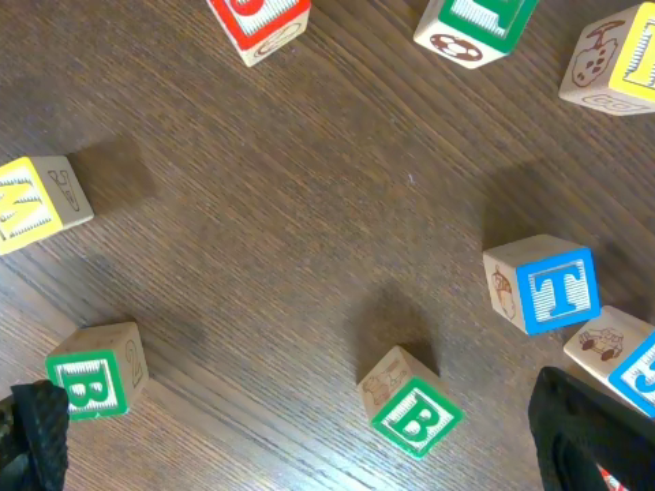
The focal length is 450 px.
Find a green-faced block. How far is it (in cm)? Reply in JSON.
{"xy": [414, 415], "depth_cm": 18.7}
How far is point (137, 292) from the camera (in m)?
0.208
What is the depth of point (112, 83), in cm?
19.0
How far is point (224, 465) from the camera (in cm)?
22.7
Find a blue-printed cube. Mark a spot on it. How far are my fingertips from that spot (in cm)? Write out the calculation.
Where the fingertips would meet: pixel (281, 403), depth: about 9.5 cm
Blue-printed cube: pixel (541, 266), depth: about 17.4 cm
Forward = object depth - fingertip depth = 17.4 - 9.5 = 7.9 cm
Right of the fingertips: about 10.2 cm
Down from the fingertips: about -2.6 cm
Straight-line distance = sqrt(forward^2 + right^2 + down^2) = sqrt(7.9^2 + 10.2^2 + (-2.6)^2) = 13.2 cm
